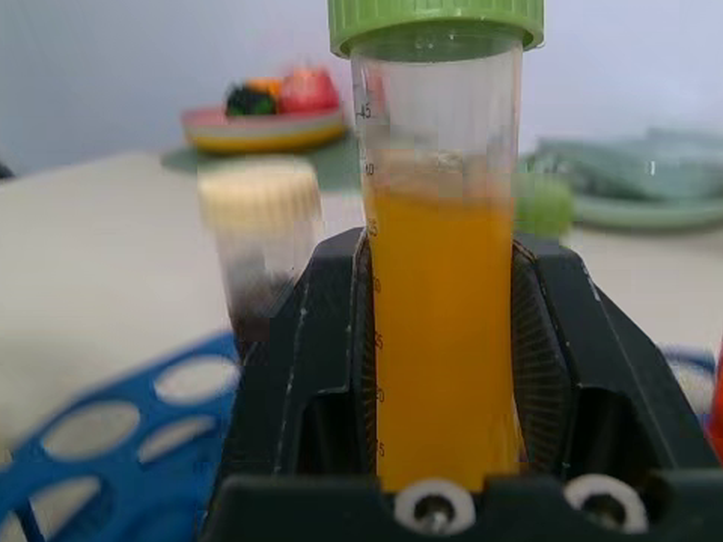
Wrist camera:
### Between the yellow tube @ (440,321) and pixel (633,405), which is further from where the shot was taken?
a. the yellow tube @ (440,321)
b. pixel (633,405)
a. the yellow tube @ (440,321)

